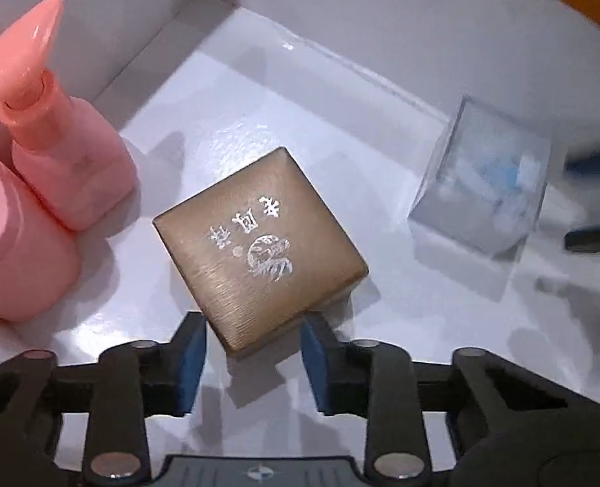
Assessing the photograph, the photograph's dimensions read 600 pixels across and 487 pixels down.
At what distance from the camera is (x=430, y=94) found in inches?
8.85

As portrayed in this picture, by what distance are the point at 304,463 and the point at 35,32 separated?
147 millimetres

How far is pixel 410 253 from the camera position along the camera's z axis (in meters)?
0.211

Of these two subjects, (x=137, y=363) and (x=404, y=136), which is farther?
(x=404, y=136)

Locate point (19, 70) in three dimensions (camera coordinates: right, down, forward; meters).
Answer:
(-0.088, -0.054, 0.127)

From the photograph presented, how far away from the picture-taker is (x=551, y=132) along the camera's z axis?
0.630 feet

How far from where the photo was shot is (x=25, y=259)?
15.5 cm

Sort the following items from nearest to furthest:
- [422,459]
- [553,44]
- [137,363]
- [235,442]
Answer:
[422,459] → [137,363] → [553,44] → [235,442]

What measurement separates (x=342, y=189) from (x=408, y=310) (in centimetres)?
6.1

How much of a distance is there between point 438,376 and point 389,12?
0.164 meters

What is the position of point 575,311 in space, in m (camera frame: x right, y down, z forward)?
(0.131, 0.034, 0.202)

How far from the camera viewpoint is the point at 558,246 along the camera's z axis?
213mm

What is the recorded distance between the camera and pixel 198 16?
9.41 inches

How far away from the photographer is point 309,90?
23.2cm

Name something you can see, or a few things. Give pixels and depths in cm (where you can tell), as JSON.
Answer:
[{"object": "clear cube", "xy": [484, 179]}, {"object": "bronze gift box", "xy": [257, 250], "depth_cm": 15.4}, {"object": "pink pump bottle", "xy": [70, 147], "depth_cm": 16.4}]

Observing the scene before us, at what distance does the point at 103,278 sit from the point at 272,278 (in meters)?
0.089

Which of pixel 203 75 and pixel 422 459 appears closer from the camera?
pixel 422 459

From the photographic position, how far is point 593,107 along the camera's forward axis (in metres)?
0.166
